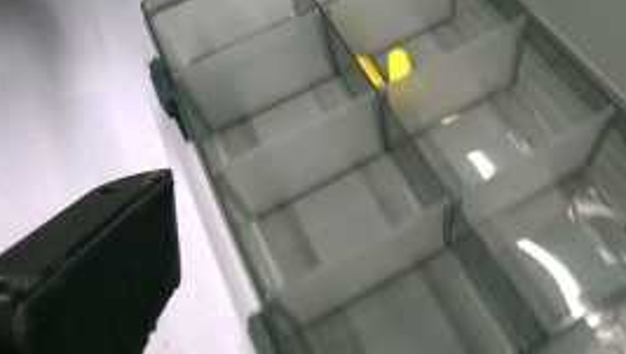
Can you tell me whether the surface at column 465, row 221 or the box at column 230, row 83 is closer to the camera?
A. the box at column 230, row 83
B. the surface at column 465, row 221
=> B.
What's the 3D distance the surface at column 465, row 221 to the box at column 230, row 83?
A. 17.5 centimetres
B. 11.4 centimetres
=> B.
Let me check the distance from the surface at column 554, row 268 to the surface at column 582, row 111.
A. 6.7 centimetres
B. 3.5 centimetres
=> A.
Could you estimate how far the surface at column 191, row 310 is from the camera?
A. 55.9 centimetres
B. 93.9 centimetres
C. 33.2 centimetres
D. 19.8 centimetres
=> D.
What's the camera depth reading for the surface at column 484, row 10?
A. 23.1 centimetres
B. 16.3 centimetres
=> A.
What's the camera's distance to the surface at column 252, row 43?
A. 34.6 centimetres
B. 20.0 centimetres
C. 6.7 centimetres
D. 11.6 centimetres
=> B.
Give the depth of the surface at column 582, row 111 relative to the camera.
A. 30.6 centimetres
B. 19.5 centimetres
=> B.
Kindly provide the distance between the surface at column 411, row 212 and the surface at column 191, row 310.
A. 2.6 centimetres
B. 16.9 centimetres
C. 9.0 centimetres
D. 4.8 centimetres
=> C.
